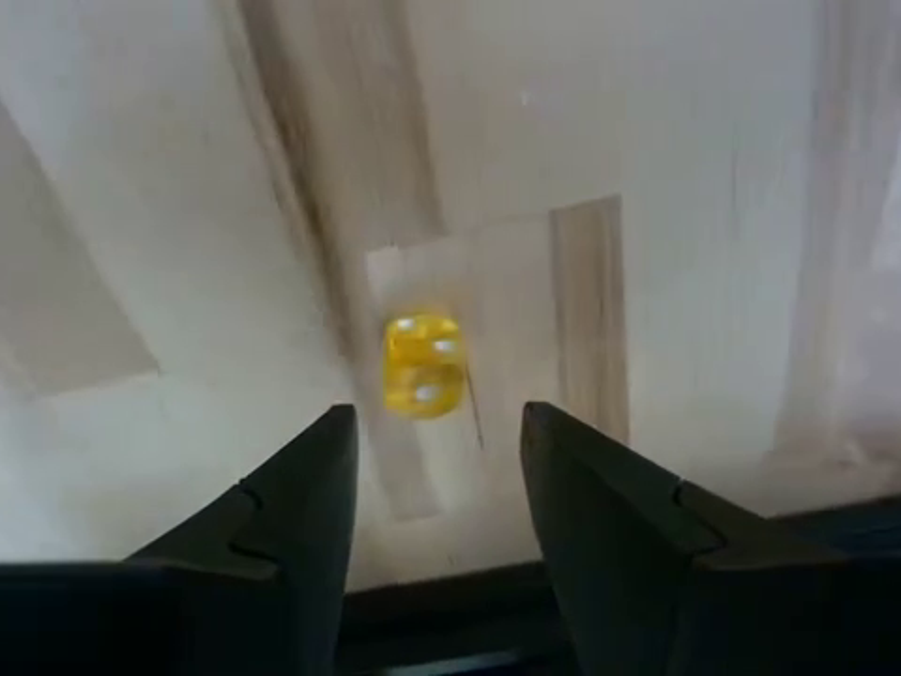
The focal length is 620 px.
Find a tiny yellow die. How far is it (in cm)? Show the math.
Location: (425, 346)
Edges: (424, 314), (424, 417)
Apparent span = 417 - 314 = 103 px
Actual span: about 2.0 cm
Depth = focal length * actual span / apparent span = 620 * 2.0 / 103 = 12.0 cm
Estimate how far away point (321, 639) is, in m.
0.079
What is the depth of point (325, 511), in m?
0.078
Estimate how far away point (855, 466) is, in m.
0.137
